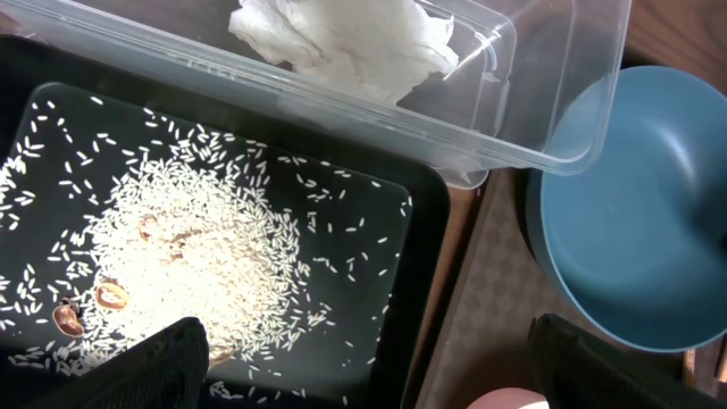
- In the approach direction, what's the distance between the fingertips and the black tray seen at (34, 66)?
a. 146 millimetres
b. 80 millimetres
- a. 146 millimetres
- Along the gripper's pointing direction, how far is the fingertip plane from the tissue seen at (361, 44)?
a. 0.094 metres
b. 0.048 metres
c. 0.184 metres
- c. 0.184 metres
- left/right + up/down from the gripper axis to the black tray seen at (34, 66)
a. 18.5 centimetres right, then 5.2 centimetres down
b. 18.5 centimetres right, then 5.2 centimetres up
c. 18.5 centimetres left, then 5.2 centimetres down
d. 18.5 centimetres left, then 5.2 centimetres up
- d. 18.5 centimetres left, then 5.2 centimetres up
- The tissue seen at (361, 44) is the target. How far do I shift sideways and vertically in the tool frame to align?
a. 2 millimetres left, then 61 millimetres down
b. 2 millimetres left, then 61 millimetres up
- b. 2 millimetres left, then 61 millimetres up
